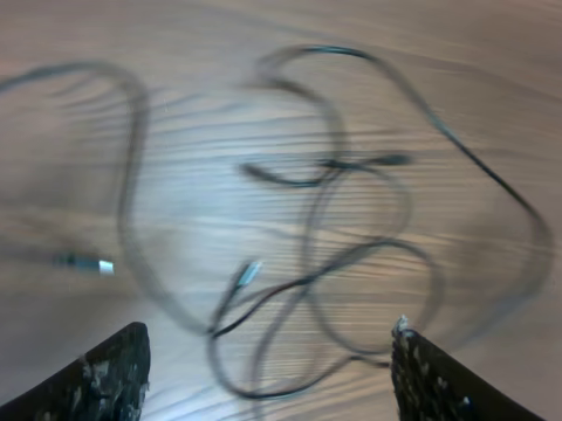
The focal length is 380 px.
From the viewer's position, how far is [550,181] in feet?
1.769

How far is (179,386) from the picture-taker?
14.21 inches

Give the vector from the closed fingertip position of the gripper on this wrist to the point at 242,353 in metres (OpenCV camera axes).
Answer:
(-0.037, 0.111, 0.288)

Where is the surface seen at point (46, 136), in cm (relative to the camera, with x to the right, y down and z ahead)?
(-20.2, -6.4, 32.4)

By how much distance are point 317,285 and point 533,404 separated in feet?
1.246

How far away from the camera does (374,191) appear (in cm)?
43.7

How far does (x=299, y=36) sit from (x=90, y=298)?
333 millimetres

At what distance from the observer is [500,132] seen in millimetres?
506

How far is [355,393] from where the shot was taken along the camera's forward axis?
0.428m

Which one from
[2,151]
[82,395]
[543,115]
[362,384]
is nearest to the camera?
[82,395]

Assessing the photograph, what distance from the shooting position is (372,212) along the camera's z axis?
1.433 ft

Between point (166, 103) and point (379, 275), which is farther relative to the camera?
point (379, 275)

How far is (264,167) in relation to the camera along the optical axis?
392 millimetres

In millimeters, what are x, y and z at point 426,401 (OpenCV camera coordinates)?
(30, 39, 78)

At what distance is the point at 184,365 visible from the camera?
1.190 feet

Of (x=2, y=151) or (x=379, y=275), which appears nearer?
(x=2, y=151)

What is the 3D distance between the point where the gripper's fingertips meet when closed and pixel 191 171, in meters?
0.293

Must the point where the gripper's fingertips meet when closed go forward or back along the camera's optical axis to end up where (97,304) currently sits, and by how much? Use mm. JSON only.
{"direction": "forward", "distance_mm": 241}

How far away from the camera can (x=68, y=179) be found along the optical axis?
33.0 centimetres

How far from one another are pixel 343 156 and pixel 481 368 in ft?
1.101

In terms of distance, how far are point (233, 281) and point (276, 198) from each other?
0.095 meters

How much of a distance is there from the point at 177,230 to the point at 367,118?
244 mm

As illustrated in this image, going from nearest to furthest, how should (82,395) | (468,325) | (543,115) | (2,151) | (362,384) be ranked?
(82,395) → (2,151) → (362,384) → (468,325) → (543,115)

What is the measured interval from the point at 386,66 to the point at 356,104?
64mm

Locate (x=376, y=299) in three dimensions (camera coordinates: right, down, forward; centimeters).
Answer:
(10.9, 10.3, 43.7)

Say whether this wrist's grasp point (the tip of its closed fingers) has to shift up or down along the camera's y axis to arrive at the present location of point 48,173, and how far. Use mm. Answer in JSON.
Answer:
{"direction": "up", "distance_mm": 66}

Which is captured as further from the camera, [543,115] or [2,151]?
[543,115]
